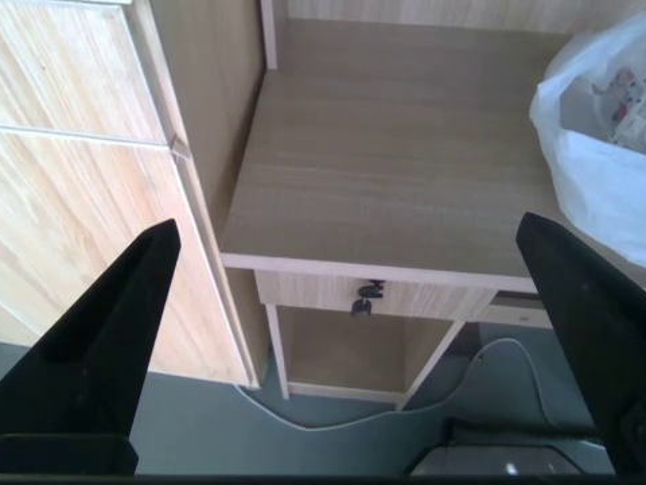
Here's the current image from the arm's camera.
**Ranking the point at x=268, y=90 and the bag at pixel x=629, y=202 by distance from the camera, which comes out farther? Tell me briefly.**
The point at x=268, y=90 lies farther out.

**What's the depth of the point at x=311, y=330 in this frame (inches)? Tell me briefly.**
41.7 inches, roughly.

**How far away from the viewer does the point at x=39, y=66 sit (inches)? Tell me briefly.**
Depth: 13.9 inches.

